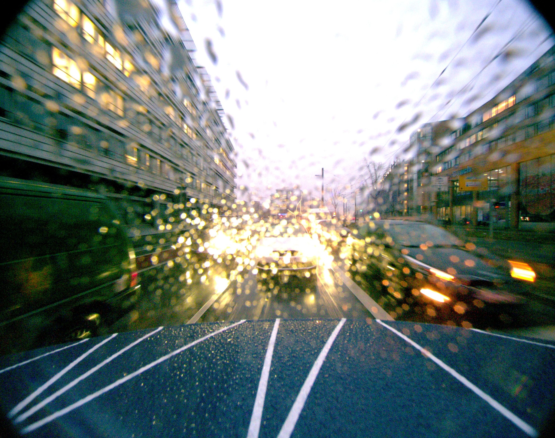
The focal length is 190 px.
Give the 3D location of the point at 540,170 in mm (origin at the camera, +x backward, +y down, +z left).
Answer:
(-28687, -7384, -38528)

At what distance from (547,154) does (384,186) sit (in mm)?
35463

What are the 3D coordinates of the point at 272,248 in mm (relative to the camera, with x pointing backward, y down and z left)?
(-5436, 759, 177)

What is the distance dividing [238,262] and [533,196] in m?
46.1

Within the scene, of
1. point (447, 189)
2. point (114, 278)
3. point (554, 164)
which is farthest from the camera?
point (554, 164)

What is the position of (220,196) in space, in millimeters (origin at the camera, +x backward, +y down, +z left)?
(-40062, -5177, 11998)

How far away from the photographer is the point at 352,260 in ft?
19.6

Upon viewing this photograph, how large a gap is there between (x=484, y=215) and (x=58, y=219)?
55.4 m

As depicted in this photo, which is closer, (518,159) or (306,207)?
(518,159)

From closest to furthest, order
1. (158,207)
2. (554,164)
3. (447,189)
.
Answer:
(158,207) < (447,189) < (554,164)

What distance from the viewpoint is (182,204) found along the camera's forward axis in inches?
738

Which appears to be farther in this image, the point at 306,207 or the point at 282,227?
the point at 306,207

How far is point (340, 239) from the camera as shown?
10514 millimetres

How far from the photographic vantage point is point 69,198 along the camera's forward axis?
39.1 ft

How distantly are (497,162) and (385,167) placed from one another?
131 ft

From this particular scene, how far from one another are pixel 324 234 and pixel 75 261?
10.2 meters

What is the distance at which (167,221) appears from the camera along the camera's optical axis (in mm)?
22209

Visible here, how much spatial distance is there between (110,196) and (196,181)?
14.3 meters

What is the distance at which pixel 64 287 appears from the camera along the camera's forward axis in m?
1.79

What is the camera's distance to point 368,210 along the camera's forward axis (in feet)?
150

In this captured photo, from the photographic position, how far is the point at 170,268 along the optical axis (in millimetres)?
6971

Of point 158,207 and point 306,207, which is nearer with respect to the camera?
point 158,207

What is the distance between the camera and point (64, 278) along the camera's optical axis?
1.80 meters
